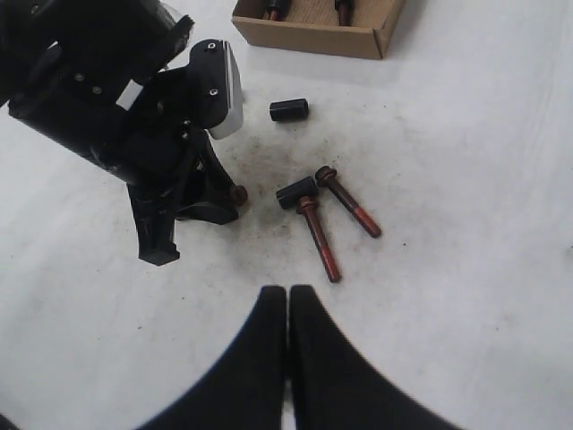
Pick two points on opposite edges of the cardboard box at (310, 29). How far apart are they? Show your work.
True size ≈ 15.6 cm
Edge pixels: (237, 29), (393, 29)
Size in pixels = 393 - 237 = 156 px
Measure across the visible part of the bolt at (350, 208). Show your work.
True size ≈ 7.1 cm
Edge pixels: (320, 169), (372, 237)
Size in pixels = sqrt((372 - 320)^2 + (237 - 169)^2) = 86 px
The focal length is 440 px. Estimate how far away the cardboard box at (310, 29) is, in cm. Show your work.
Depth = focal length * true size / size in pixels = 440 * 15.6 / 156 = 44.0 cm
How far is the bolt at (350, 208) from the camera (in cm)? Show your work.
Depth = focal length * true size / size in pixels = 440 * 7.1 / 86 = 36.3 cm
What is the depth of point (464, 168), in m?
0.345
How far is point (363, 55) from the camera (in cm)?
40.8
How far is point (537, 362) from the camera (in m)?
0.283
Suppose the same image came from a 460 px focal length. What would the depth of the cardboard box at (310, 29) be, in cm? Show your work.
Depth = focal length * true size / size in pixels = 460 * 15.6 / 156 = 46.0 cm
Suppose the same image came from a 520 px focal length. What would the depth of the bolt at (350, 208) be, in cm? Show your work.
Depth = focal length * true size / size in pixels = 520 * 7.1 / 86 = 42.9 cm
